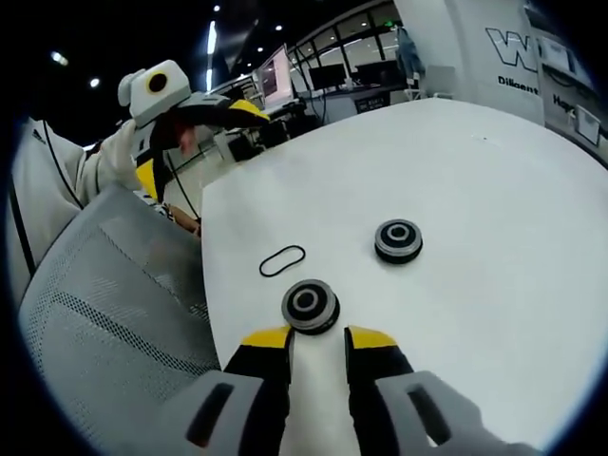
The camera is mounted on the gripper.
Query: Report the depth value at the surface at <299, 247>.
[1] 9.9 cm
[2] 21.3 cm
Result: 2
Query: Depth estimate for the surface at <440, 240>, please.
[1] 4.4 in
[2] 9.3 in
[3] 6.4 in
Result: 3
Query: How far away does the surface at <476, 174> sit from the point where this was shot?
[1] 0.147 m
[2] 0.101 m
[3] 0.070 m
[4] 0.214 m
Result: 4
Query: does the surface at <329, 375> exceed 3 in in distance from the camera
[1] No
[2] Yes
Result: 2
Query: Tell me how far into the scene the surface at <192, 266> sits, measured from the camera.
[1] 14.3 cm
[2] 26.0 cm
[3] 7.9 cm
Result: 2
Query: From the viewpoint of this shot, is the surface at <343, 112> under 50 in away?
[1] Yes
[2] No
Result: 2
